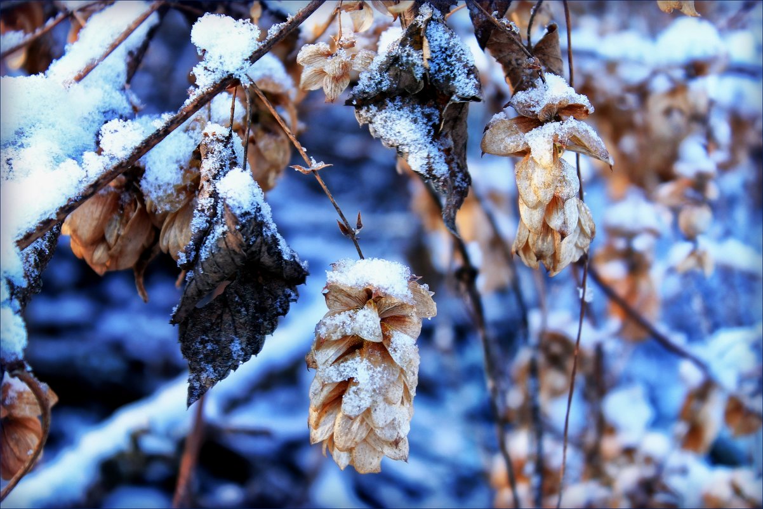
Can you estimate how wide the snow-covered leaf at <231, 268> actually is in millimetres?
25 mm

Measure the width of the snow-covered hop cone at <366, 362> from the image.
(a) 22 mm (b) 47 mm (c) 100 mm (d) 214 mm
a

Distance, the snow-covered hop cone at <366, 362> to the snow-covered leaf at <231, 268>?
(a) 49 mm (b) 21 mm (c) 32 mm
c

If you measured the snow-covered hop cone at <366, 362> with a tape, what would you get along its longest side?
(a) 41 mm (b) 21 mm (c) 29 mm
a

